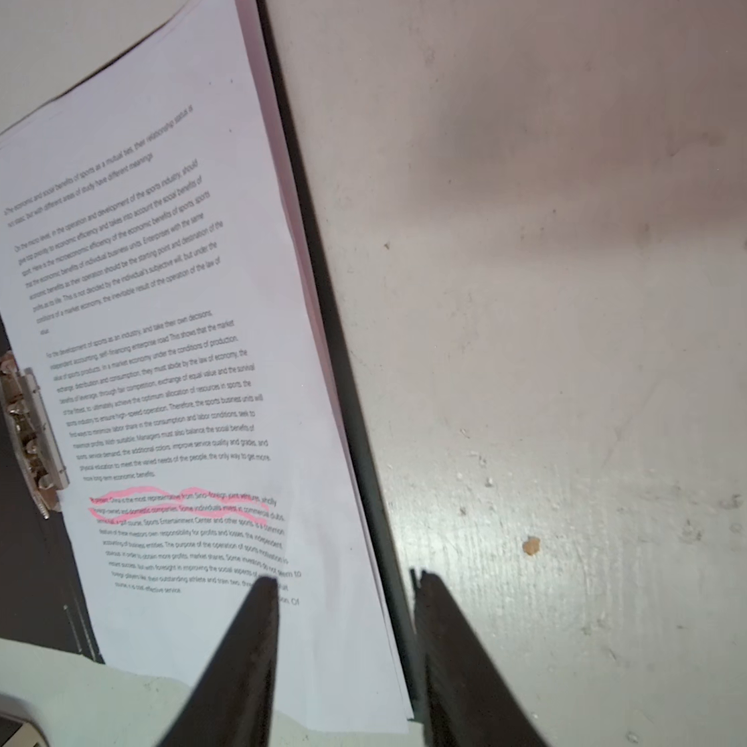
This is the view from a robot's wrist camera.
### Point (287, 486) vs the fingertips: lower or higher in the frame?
In the frame, point (287, 486) appears higher than the fingertips.

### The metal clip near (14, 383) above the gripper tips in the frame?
Yes.

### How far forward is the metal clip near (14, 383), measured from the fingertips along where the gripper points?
Roughly 18.5 centimeters.

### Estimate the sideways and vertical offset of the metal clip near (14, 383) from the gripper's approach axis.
The in-plane displacement from the gripper axis to the metal clip near (14, 383) amounts to 20.5 centimeters to the left and 6.3 centimeters down.

